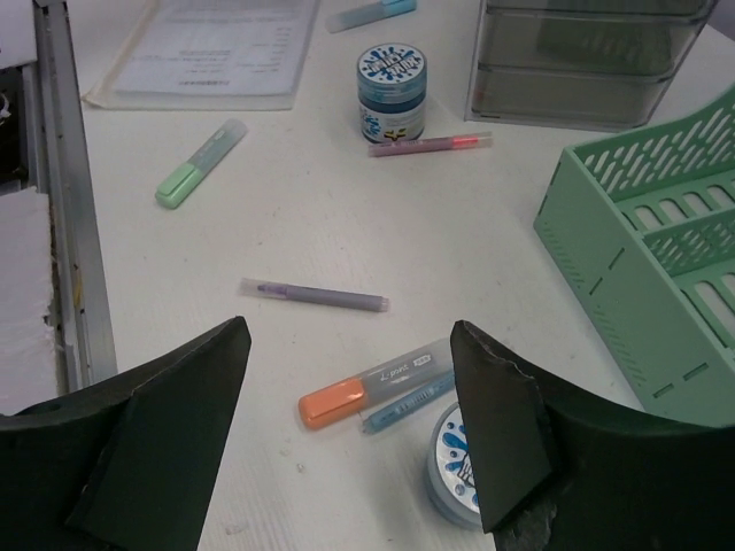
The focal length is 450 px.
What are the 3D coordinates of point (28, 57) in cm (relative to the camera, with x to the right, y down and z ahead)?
(-43.0, -28.4, 56.4)

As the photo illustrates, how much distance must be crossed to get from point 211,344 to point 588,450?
0.092 meters

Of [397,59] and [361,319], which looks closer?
[361,319]

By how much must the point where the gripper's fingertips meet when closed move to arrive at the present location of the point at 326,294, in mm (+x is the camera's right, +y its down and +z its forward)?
(-26, -7, 206)

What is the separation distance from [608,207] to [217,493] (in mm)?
312

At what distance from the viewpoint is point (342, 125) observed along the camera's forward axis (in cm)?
46.5

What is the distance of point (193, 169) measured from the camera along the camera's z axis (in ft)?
1.398

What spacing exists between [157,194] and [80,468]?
1.303 feet

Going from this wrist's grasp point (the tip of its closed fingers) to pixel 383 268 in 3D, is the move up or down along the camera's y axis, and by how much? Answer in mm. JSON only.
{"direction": "up", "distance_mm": 28}

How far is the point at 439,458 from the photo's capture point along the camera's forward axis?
229 millimetres

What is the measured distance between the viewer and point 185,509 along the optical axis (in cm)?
10.2

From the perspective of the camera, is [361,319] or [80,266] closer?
[361,319]

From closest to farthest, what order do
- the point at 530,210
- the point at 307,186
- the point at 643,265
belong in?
the point at 643,265
the point at 530,210
the point at 307,186

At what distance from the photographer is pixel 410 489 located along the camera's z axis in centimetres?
28.6

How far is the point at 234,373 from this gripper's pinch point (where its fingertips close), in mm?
38

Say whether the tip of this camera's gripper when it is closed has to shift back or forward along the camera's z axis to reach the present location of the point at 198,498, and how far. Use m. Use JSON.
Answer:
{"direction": "back", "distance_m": 0.040}

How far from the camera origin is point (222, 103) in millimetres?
493

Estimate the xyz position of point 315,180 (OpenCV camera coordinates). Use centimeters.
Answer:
(-5.0, -9.6, 42.7)

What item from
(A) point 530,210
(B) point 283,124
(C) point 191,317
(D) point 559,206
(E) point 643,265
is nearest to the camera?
(E) point 643,265

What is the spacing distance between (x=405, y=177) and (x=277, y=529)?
0.306 metres

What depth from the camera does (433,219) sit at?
0.395m

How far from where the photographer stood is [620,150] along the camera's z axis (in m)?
0.341

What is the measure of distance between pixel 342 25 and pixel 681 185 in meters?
0.419

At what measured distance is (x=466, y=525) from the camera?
26.2 centimetres

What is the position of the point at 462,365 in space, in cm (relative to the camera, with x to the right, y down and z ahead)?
(2.9, 2.6, 13.8)

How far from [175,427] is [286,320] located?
0.852ft
